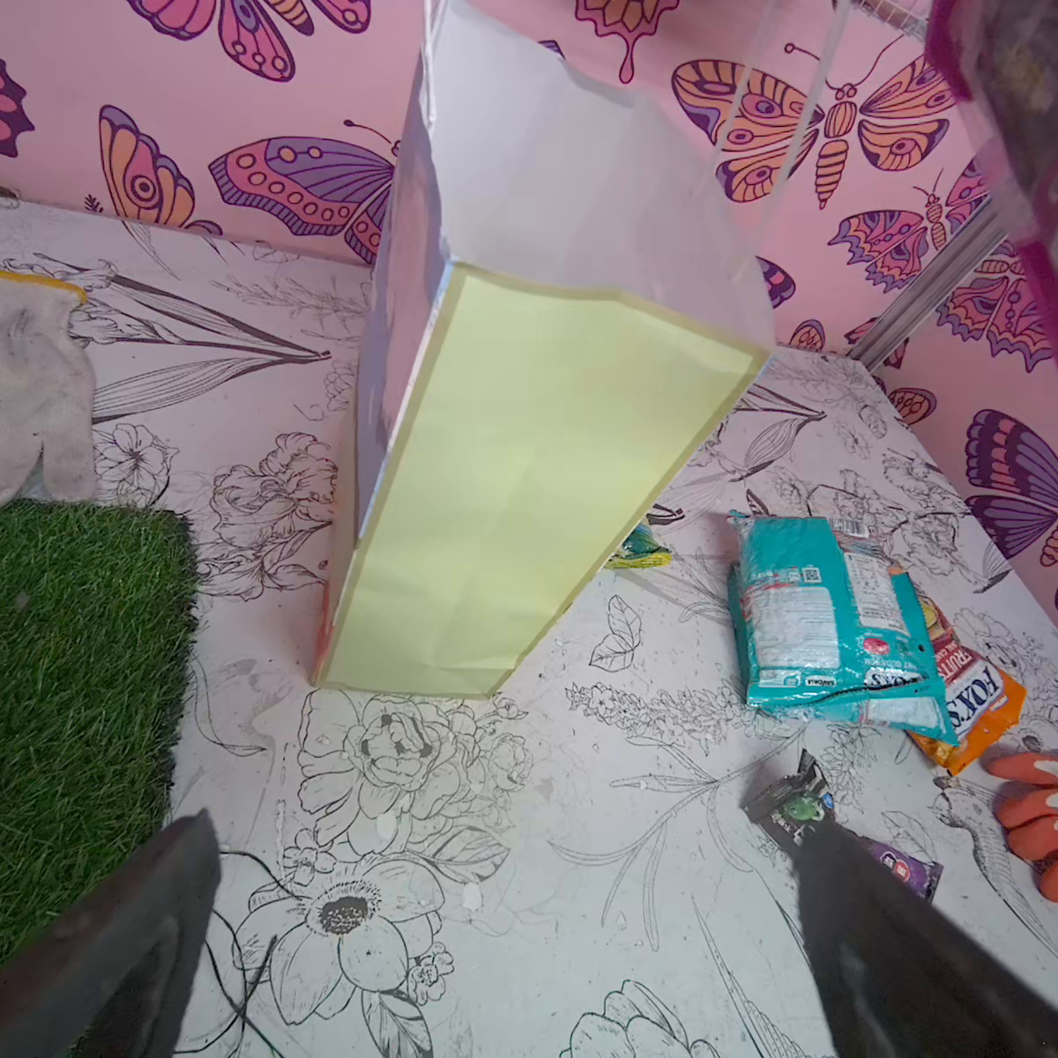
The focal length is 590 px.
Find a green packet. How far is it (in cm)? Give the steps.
Location: (832, 641)
Edges: (836, 722), (850, 525)
Size in pixels = √((850 - 836)² + (722 - 525)²) = 197 px
True size ≈ 15.1 cm
Distance = focal length · true size / size in pixels = 590 · 15.1 / 197 = 45.2 cm
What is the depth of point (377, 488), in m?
0.217
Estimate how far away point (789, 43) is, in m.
0.566
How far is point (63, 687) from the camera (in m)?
0.297
